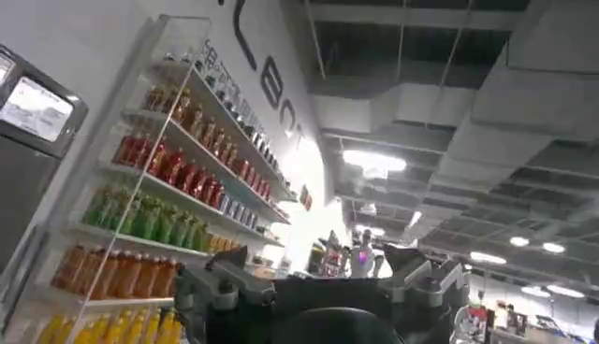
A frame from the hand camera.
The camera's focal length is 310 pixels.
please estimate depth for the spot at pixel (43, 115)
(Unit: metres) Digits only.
0.55
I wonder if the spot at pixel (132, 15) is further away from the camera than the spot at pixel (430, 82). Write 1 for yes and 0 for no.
0
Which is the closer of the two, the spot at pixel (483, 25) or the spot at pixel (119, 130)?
spot at pixel (119, 130)
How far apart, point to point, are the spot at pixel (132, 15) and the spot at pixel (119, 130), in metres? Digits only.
0.56
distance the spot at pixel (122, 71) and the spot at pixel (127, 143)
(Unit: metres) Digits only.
0.35
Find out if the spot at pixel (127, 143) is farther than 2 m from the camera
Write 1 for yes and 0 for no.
0
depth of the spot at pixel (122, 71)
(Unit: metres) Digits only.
1.45
